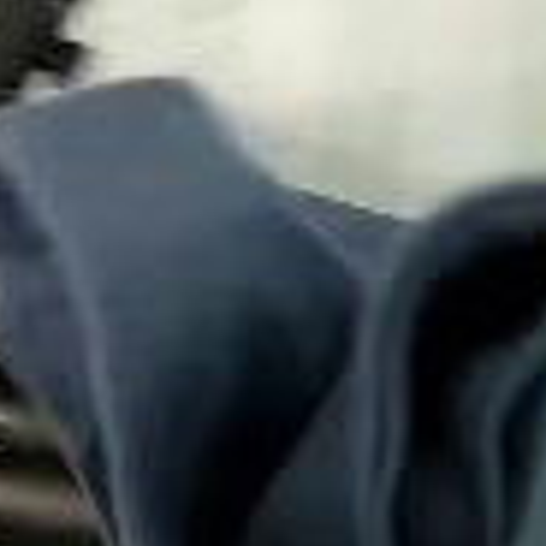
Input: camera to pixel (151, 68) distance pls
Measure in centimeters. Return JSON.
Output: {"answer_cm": 56.0}
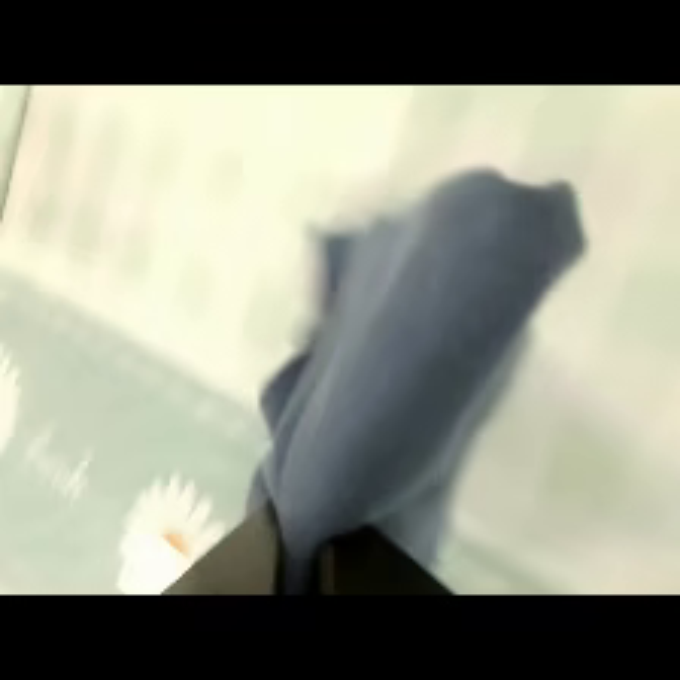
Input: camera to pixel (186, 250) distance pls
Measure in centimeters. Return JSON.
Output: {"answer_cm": 54.0}
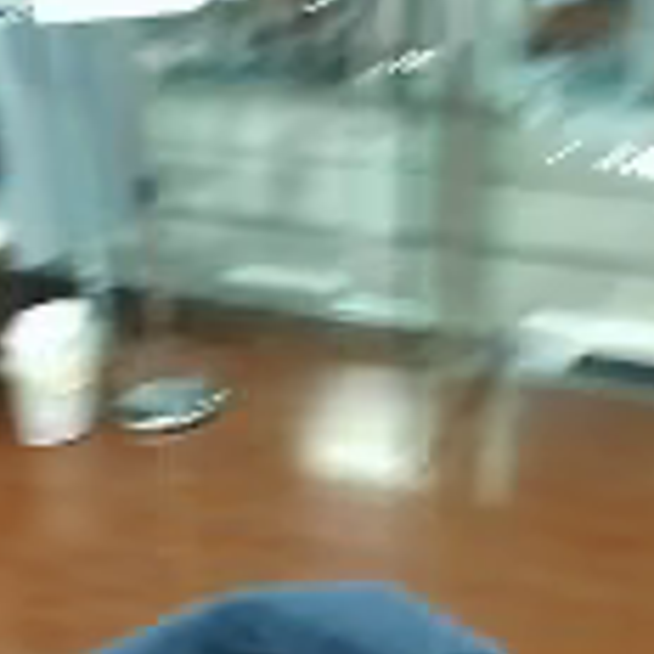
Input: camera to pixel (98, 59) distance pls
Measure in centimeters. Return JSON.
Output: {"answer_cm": 231.4}
